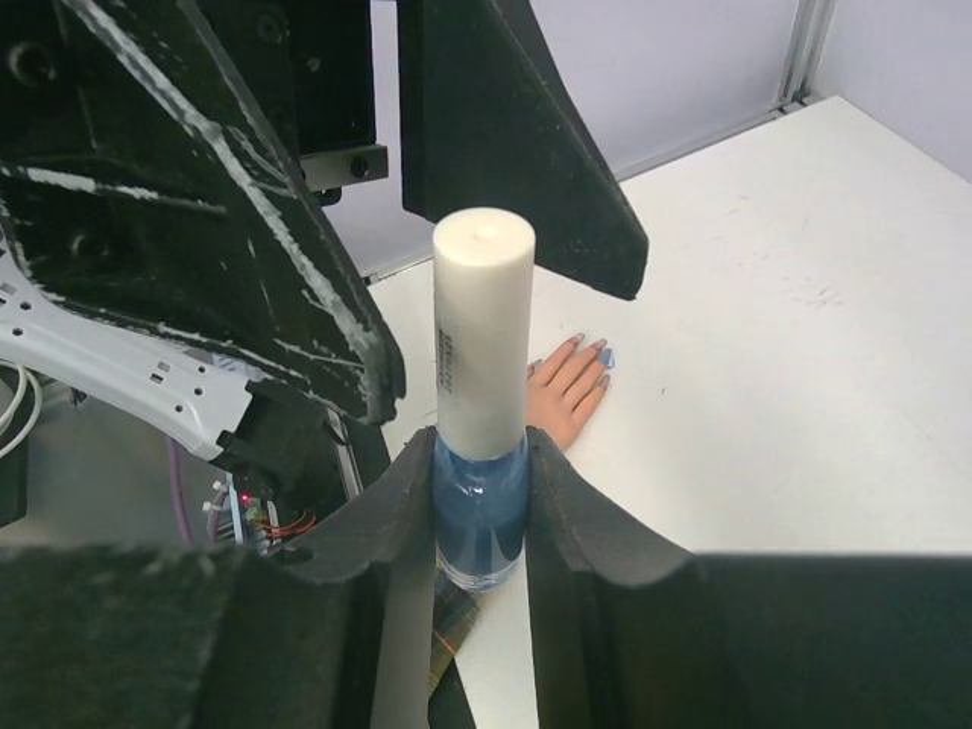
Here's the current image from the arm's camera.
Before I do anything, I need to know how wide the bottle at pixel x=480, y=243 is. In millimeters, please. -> 16 mm
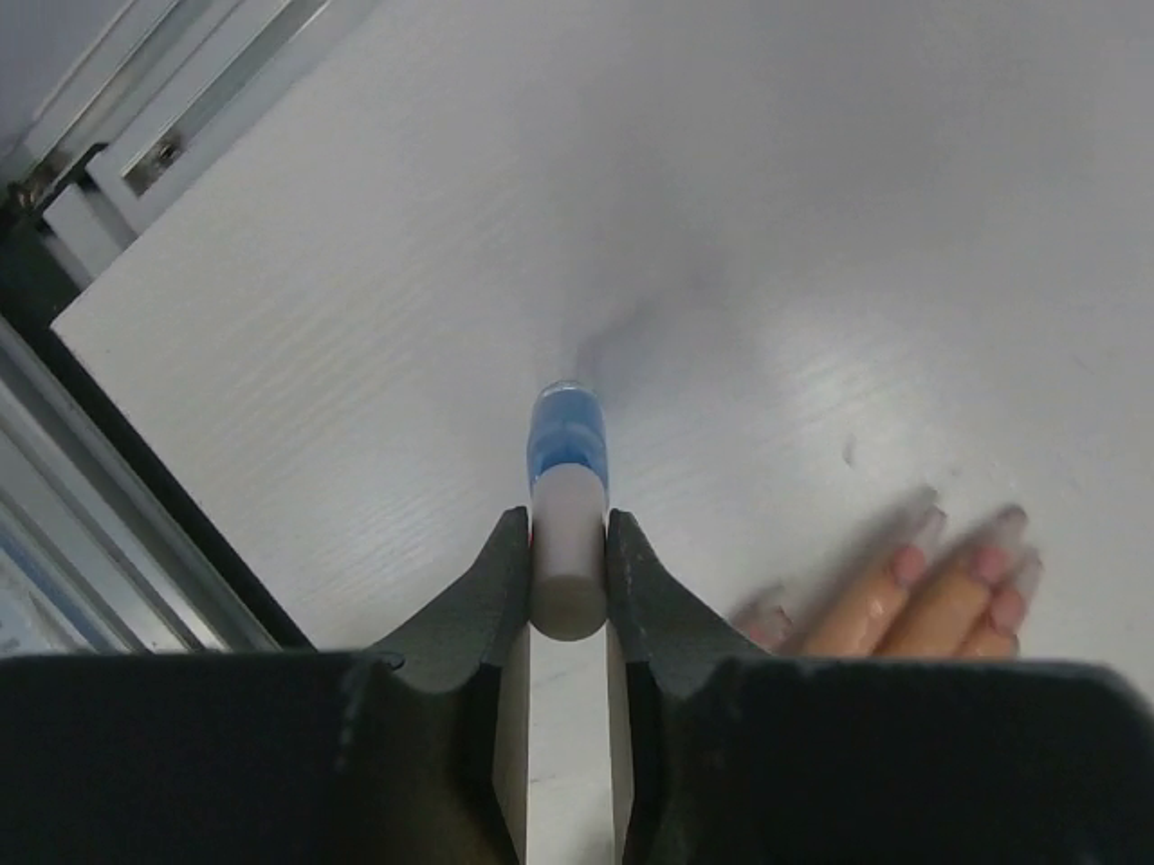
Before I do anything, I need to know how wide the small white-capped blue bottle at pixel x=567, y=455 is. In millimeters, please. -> 15 mm
